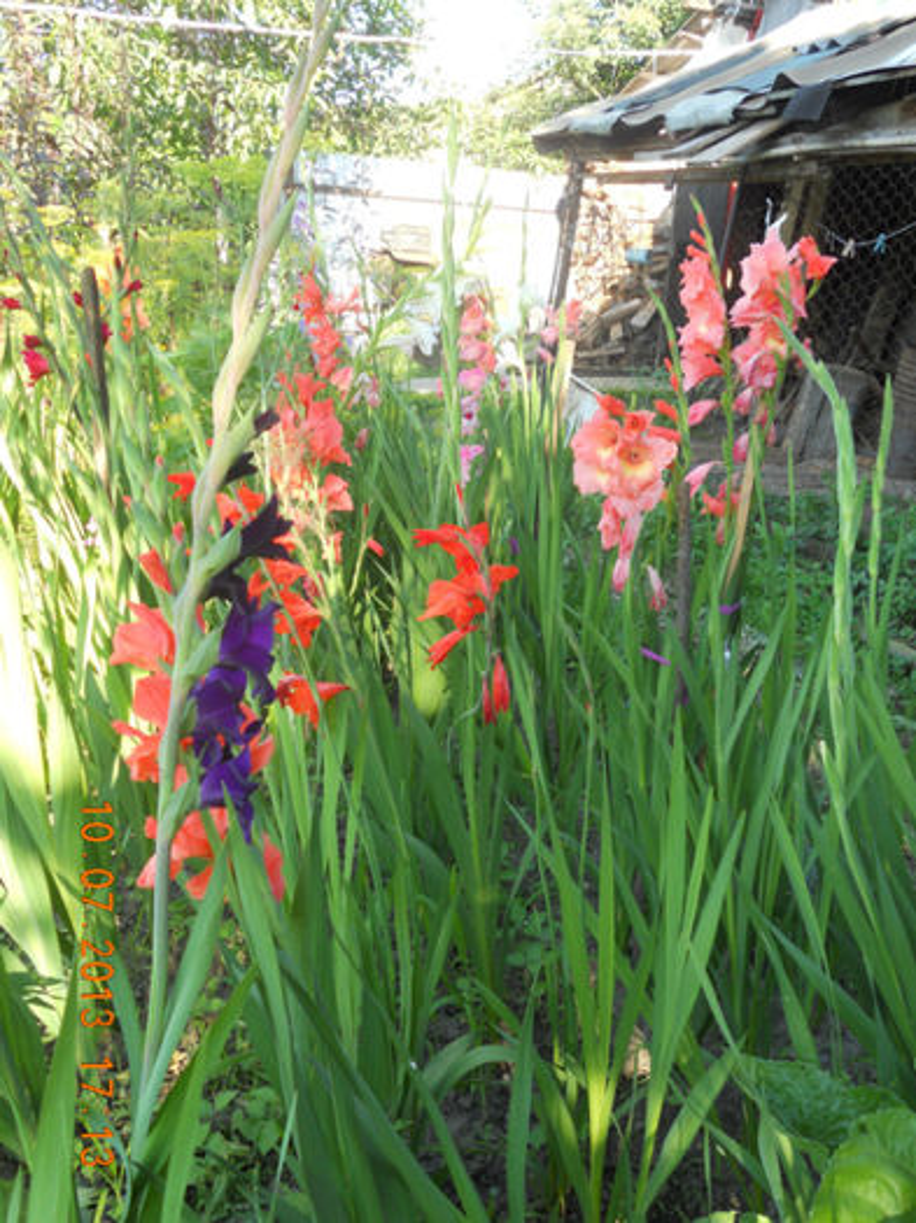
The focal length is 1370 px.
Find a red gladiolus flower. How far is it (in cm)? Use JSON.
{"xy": [464, 583], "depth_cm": 129.1}
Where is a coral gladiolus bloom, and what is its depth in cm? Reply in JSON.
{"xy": [623, 474], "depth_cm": 144.9}
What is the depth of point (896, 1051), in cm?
100.4
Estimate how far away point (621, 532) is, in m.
1.51
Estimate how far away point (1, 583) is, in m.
1.25
